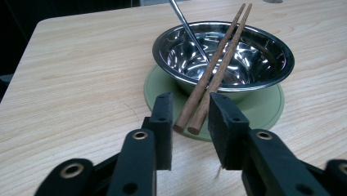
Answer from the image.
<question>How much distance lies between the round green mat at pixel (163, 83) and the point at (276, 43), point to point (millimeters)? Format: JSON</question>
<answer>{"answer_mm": 130}</answer>
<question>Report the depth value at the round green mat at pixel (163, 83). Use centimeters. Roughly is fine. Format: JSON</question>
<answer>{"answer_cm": 21}</answer>
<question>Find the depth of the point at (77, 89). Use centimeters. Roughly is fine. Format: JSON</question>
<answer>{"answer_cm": 22}</answer>
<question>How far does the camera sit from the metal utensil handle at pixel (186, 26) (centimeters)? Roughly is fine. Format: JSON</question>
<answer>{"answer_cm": 22}</answer>
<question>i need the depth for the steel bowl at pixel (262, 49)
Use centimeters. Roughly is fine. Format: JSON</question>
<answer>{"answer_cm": 20}</answer>
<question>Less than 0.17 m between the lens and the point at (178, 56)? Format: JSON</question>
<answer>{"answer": false}</answer>
